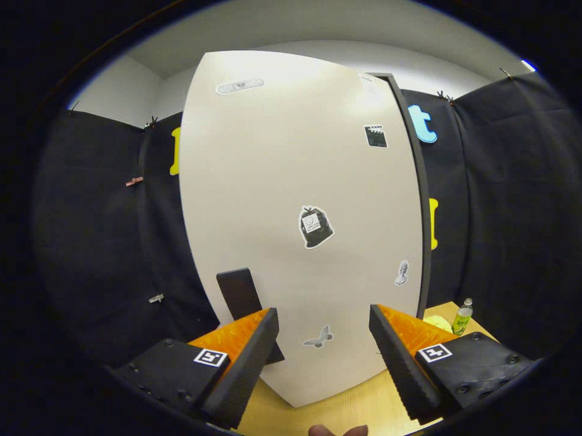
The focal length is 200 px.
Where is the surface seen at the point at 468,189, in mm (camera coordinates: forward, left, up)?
(719, -907, 187)

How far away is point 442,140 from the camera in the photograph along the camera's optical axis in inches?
28.02

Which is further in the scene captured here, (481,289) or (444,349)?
(481,289)

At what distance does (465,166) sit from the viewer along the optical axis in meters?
0.713

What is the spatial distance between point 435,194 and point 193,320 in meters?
1.443

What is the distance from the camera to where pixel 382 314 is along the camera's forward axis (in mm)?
114

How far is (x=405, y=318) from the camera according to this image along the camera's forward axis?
0.100 meters

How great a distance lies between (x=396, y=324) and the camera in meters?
0.097

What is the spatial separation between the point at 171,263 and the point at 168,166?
20.66 inches

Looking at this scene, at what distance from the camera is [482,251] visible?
25.41 inches

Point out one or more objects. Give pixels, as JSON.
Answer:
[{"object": "blocky dark base plate", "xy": [171, 369]}]

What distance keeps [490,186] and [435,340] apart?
1052 mm

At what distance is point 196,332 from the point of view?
0.831 meters

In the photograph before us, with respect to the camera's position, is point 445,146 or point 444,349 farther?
point 445,146

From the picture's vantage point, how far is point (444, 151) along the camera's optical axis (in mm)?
719

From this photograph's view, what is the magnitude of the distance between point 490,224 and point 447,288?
47.5 cm

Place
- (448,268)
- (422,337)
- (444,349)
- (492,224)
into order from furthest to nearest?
(448,268) > (492,224) > (422,337) > (444,349)

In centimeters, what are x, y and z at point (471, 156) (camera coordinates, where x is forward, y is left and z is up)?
(65.9, -91.0, 39.2)
